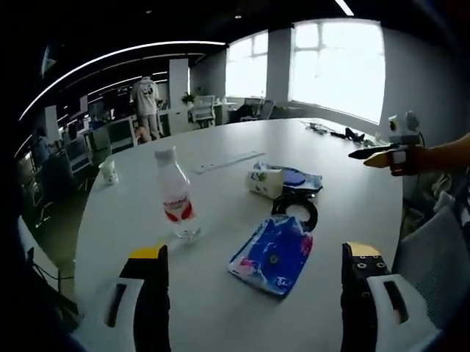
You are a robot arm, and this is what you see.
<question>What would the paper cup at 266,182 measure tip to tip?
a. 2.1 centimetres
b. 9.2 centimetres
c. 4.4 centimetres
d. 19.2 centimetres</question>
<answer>b</answer>
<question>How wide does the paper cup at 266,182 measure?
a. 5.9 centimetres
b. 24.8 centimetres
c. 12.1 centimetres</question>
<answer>a</answer>
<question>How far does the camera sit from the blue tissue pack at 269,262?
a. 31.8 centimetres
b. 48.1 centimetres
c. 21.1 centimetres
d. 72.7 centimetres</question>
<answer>c</answer>
